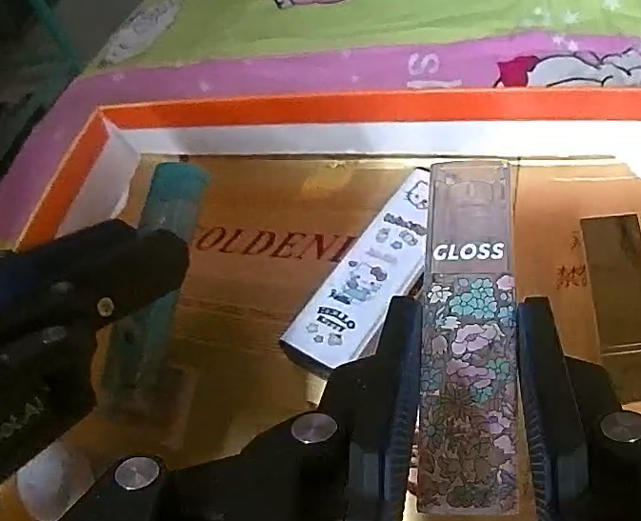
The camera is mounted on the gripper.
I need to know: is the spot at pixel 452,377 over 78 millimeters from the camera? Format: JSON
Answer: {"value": true}
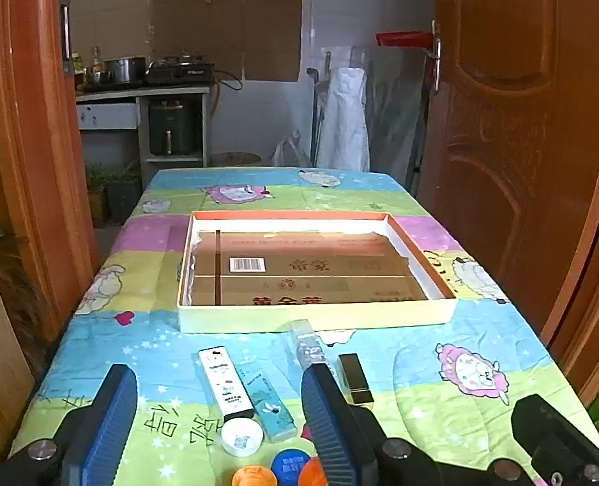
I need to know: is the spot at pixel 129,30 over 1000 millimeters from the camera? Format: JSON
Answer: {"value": true}
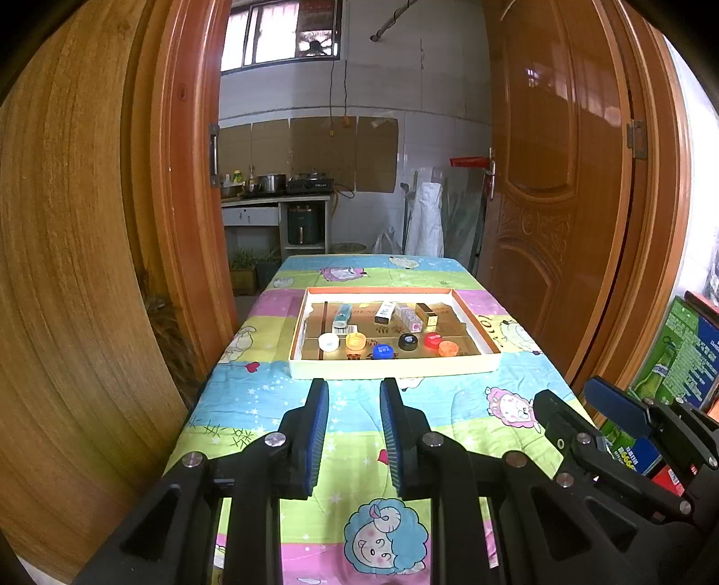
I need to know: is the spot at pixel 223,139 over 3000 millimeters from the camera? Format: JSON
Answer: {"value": false}
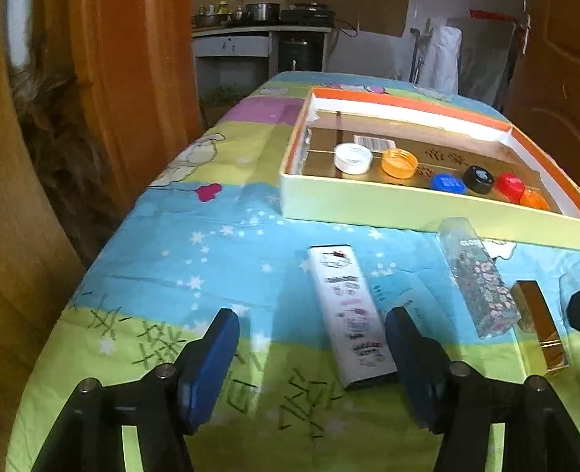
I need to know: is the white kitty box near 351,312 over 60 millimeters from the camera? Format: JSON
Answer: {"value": true}
